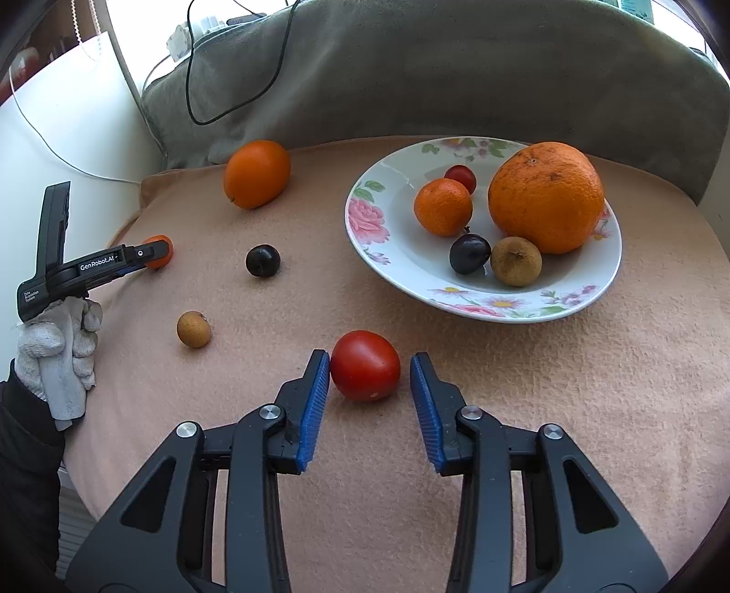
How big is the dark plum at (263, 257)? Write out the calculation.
Actual size ≈ 2.4 cm
Opposite edges: (263, 244), (263, 278)
Size in the image = 278 − 244 = 34 px
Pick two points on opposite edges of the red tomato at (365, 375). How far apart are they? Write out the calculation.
Actual size ≈ 3.1 cm
Opposite edges: (365, 330), (365, 402)
Size in the image = 402 − 330 = 72 px
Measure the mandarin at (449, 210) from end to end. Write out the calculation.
Actual size ≈ 3.6 cm
Opposite edges: (419, 190), (468, 223)
Size in the image = √((468 − 419)² + (223 − 190)²) = 59 px
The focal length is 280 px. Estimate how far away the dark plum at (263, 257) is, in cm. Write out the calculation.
Distance from the camera = focal length × actual size / size in the image = 280 × 2.4 / 34 = 19.8 cm
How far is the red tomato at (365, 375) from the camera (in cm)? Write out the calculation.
Distance from the camera = focal length × actual size / size in the image = 280 × 3.1 / 72 = 12.1 cm
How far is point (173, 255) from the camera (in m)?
0.249
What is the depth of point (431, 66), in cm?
18.5
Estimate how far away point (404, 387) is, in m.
0.125
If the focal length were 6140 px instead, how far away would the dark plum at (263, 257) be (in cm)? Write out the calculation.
Distance from the camera = focal length × actual size / size in the image = 6140 × 2.4 / 34 = 433.4 cm
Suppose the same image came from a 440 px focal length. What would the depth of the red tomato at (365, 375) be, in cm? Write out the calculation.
Distance from the camera = focal length × actual size / size in the image = 440 × 3.1 / 72 = 18.9 cm
